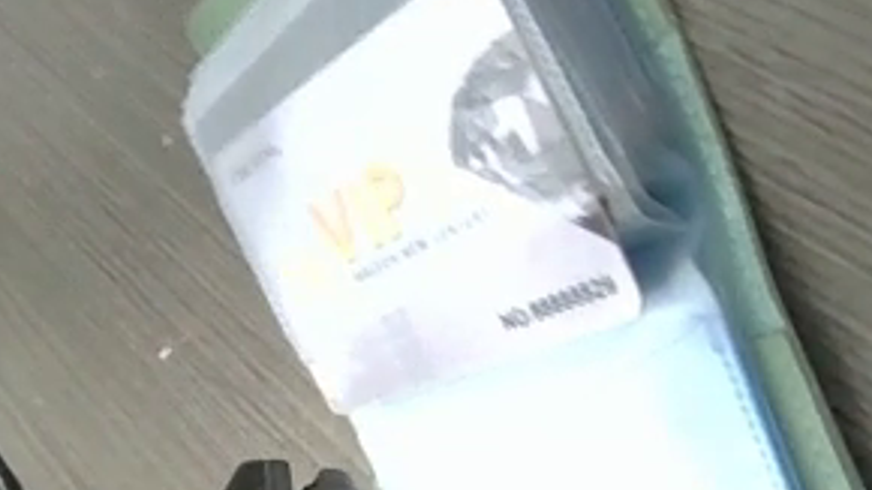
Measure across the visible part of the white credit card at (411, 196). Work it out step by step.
True size ≈ 5.3 cm
Opposite edges: (340, 54), (494, 361)
Apparent size = √((494 − 340)² + (361 − 54)²) = 343 px
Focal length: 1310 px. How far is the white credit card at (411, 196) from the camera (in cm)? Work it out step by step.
Depth = focal length × true size / apparent size = 1310 × 5.3 / 343 = 20.2 cm
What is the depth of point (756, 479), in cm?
17.7
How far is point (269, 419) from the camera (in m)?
0.30
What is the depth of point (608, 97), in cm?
17.4
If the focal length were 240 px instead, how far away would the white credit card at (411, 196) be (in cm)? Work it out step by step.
Depth = focal length × true size / apparent size = 240 × 5.3 / 343 = 3.7 cm
